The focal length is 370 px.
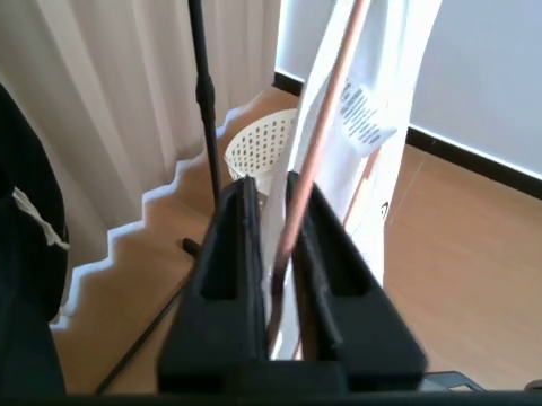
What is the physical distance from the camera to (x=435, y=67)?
138.3 cm

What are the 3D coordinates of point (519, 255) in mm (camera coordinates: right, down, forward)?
(892, 189, 1389)

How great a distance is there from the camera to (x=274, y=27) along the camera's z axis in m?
1.567

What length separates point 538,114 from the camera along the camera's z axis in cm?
131.7

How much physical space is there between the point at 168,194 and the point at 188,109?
37.5cm

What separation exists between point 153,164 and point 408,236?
3.287 feet

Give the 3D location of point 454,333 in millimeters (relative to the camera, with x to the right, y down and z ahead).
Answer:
(588, 421, 1227)

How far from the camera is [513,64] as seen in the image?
124.9 cm

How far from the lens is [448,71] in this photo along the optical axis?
1366 mm

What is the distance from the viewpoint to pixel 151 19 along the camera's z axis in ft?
3.264

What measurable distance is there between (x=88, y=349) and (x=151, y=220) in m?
0.515

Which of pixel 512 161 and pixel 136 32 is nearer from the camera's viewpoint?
pixel 136 32

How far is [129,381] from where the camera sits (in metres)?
1.098

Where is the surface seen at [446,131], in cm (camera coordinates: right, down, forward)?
(70.7, -29.2, 154.5)

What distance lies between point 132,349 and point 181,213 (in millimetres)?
538

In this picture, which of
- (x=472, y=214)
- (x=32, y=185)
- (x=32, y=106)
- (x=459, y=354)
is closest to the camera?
(x=32, y=185)

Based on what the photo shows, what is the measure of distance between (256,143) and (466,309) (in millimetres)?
915

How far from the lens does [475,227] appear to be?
57.32 inches

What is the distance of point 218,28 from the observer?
4.207ft

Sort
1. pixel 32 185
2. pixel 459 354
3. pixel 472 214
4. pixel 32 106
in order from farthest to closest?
pixel 472 214, pixel 459 354, pixel 32 106, pixel 32 185

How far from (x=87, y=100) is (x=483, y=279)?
4.566 feet

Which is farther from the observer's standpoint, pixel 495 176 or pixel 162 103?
pixel 495 176
